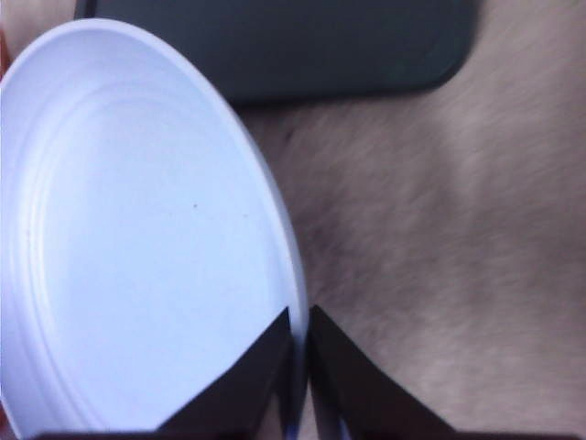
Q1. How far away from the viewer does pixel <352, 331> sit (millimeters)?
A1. Roughly 189mm from the viewpoint.

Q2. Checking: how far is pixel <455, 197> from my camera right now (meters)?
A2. Roughly 0.178m.

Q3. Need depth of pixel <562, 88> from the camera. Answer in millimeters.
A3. Somewhere near 165mm.

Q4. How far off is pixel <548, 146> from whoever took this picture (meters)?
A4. It's roughly 0.165m from the lens.

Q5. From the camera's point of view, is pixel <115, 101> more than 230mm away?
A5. nope

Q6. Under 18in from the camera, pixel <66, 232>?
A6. yep

